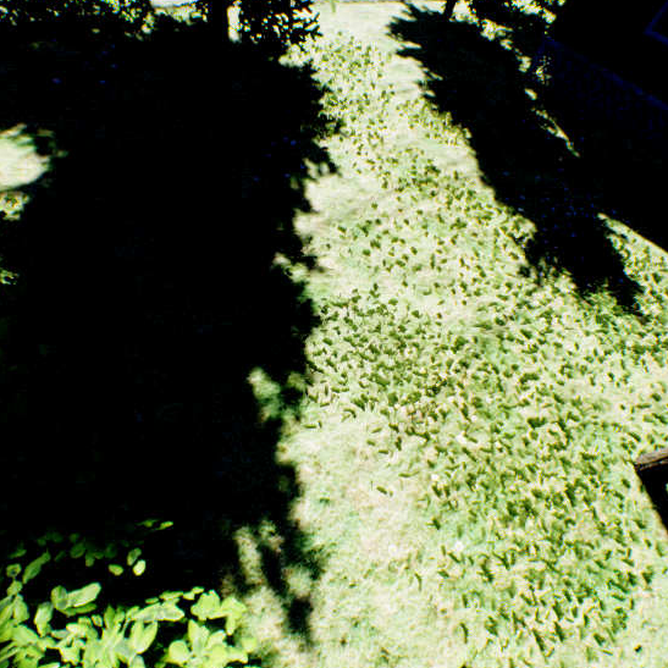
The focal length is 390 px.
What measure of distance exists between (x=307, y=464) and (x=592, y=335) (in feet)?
14.8

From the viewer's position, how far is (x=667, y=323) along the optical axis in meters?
6.08

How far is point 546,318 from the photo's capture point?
5.37 meters

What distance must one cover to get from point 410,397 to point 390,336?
2.66ft

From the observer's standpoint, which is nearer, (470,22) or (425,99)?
(425,99)

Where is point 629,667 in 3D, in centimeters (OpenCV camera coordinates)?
(246, 277, 328)

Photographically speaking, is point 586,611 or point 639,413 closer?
point 586,611

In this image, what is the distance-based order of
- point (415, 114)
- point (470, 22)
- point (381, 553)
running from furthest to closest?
point (470, 22) → point (415, 114) → point (381, 553)

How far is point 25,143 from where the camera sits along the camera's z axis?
16.5 feet

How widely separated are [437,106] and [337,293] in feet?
20.9

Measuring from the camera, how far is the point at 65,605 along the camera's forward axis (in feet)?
3.86

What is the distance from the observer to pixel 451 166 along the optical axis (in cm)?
724

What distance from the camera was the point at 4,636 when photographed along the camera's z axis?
1.07 meters

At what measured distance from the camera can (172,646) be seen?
122 cm

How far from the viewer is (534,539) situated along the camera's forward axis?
3695 mm

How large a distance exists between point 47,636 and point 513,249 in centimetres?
667

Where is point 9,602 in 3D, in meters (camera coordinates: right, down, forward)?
(-0.91, 0.75, 1.13)

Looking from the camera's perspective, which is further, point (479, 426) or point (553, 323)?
point (553, 323)

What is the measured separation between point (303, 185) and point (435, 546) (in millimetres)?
4971

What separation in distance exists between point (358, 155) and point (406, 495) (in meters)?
5.51

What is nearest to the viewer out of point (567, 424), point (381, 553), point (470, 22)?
point (381, 553)

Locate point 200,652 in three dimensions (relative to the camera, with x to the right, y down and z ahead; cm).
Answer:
(-41, 98, 123)

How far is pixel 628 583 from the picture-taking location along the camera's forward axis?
144 inches
